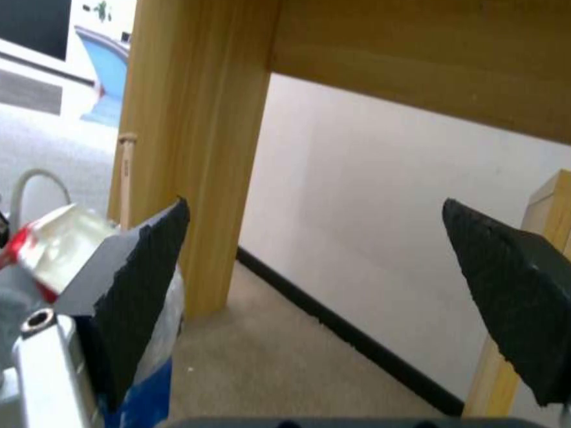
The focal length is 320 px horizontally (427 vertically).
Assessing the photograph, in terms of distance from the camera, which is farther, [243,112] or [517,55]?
[243,112]

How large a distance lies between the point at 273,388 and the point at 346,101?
0.66 m

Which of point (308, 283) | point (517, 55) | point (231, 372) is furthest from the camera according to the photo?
point (308, 283)

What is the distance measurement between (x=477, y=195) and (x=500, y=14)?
32.8 cm

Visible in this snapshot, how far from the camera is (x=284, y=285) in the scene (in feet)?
3.70

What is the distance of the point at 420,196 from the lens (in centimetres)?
85.8

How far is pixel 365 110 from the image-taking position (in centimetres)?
95.3

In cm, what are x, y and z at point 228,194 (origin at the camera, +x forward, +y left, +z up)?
(94.5, 16.7, 4.4)

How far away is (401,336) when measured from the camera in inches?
34.84

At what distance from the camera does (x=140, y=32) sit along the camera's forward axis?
2.050 feet

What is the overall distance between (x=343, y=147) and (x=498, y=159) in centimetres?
41.5

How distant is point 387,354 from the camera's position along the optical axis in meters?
0.90

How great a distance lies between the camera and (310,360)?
834 millimetres

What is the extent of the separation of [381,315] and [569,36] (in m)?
0.63

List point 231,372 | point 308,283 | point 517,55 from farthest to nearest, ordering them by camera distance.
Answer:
point 308,283 → point 231,372 → point 517,55

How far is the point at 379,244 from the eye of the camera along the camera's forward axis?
925 mm

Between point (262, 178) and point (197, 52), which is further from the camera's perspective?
point (262, 178)

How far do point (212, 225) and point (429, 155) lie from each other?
0.62 meters

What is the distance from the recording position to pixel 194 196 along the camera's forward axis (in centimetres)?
84.7

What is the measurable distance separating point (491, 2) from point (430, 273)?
49.2 centimetres

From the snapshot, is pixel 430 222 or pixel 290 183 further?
pixel 290 183

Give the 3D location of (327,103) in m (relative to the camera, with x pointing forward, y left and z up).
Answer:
(1.031, -0.138, 0.271)

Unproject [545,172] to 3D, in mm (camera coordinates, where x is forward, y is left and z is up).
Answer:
(687, -576, 69)
